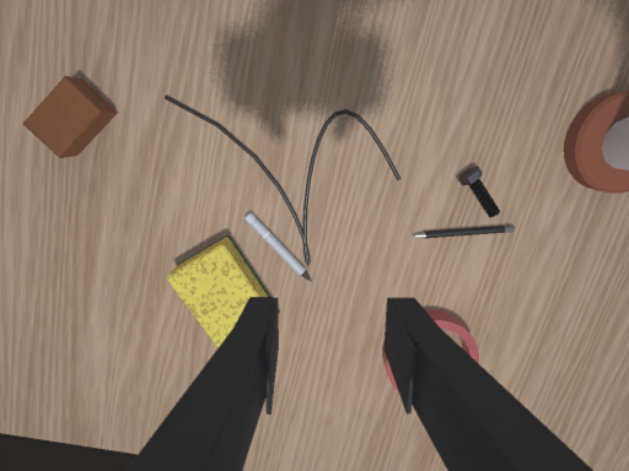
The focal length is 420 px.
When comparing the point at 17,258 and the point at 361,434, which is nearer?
the point at 17,258

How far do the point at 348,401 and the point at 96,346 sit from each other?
269 mm

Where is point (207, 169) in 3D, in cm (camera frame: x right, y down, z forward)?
(-9.9, -6.0, 38.1)

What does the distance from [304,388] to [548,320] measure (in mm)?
266

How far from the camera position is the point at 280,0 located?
34.7 centimetres

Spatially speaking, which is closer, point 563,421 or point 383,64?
point 383,64

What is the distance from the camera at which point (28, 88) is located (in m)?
0.358

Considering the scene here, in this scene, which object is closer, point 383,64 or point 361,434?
point 383,64

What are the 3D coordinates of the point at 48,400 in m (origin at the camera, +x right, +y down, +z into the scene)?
(-0.281, 0.174, 0.438)

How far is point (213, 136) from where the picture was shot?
1.226ft

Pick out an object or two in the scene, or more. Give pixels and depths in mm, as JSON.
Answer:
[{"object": "pen", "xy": [277, 245], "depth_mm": 393}, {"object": "bolt", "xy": [479, 190], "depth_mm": 380}, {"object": "block", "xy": [70, 117], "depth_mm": 336}, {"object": "sponge", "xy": [216, 286], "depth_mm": 375}]

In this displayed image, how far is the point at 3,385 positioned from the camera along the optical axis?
1.418 ft

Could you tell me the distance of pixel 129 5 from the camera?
34.4 cm

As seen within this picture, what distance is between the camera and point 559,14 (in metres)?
0.356

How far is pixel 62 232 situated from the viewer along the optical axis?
1.286ft

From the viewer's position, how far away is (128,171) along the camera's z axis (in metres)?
0.379

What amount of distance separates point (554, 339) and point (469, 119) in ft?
0.822

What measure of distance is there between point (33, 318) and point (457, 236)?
0.425m
